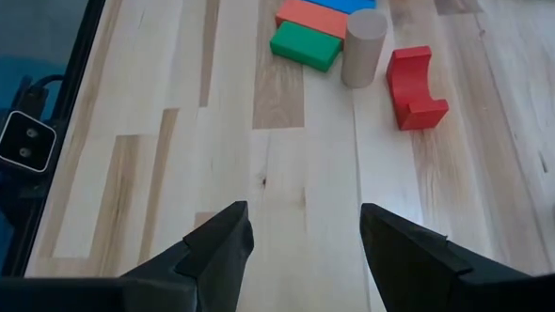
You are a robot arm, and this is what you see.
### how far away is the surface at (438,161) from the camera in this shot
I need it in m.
About 0.241m from the camera.

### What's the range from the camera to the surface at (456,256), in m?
It's 0.064m away.

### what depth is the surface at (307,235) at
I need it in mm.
I'd estimate 231mm.

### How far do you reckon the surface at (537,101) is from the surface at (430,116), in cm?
Somewhere around 10.0cm.

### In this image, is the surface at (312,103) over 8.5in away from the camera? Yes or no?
Yes.

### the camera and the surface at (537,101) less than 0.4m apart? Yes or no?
Yes.

